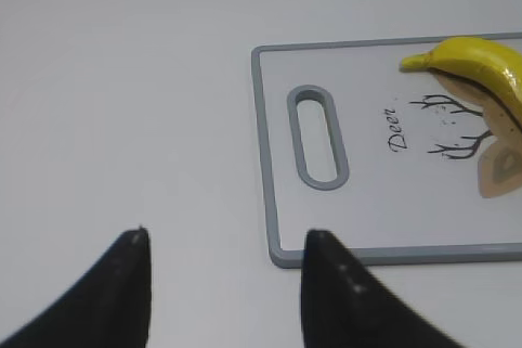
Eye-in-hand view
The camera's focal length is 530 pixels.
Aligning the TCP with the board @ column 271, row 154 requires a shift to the right.
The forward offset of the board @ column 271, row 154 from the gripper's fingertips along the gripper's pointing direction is 0.302 meters.
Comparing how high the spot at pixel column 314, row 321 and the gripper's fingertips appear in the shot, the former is lower.
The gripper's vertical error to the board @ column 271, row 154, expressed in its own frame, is 0.100 meters down.
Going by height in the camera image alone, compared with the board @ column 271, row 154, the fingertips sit lower.
